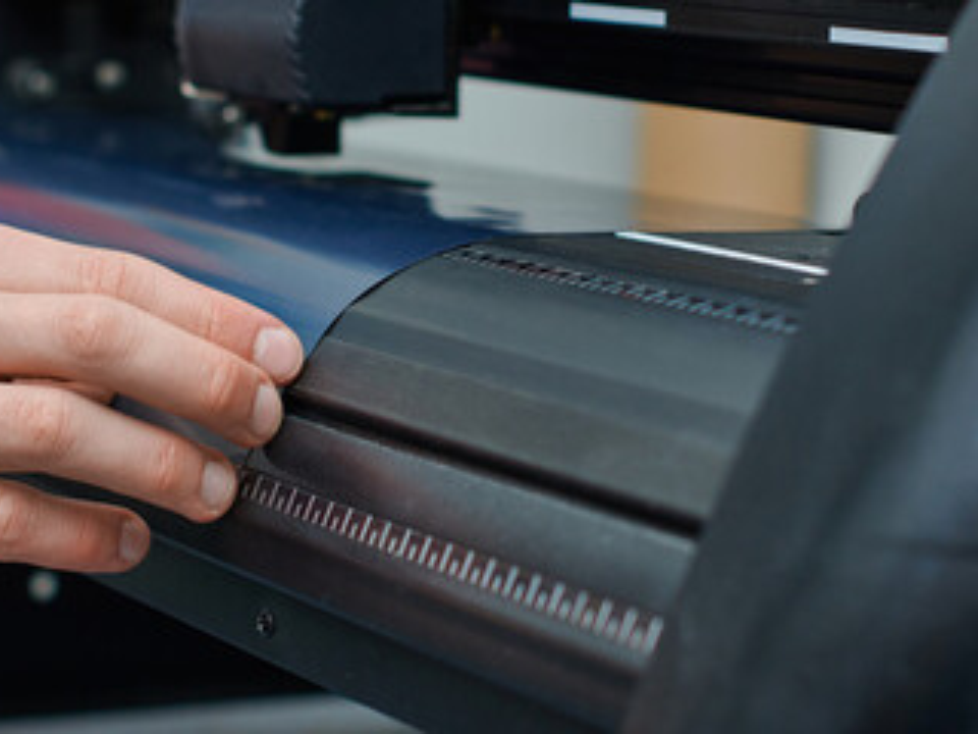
Prompt: camera to the blue vinyl material @ <129, 206> distance pls
Response: 90.3 cm

